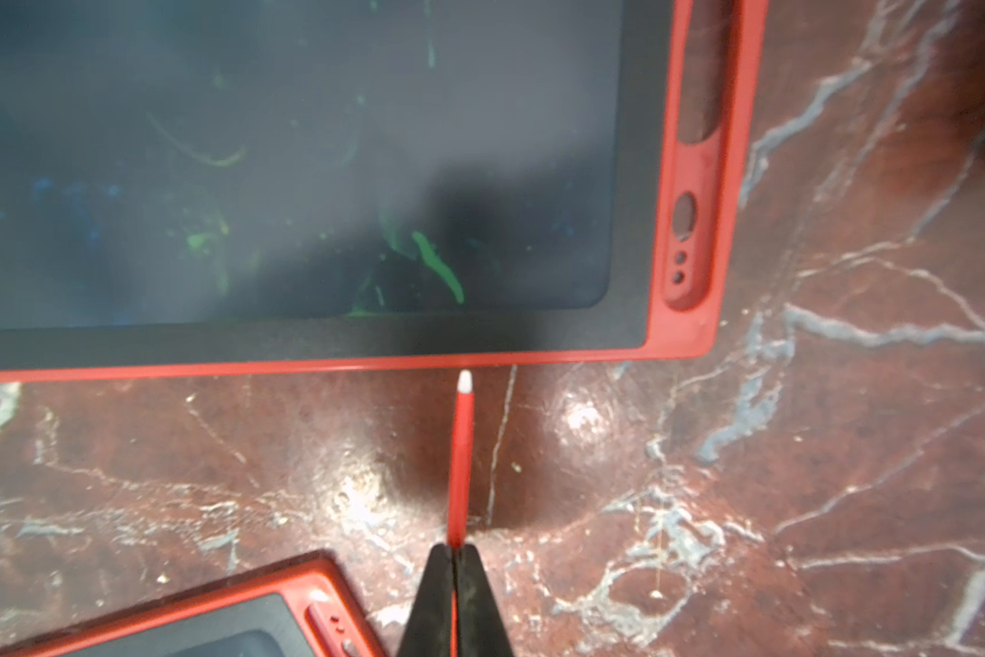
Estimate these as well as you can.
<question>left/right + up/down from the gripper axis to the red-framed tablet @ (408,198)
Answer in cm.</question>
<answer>left by 1.0; up by 7.6</answer>
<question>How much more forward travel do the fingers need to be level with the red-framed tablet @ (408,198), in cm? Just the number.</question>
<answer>2.3</answer>
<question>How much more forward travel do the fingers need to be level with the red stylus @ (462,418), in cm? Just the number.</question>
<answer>1.5</answer>
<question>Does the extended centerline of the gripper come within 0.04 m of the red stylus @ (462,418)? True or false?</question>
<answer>True</answer>
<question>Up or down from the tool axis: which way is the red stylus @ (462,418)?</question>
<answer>up</answer>
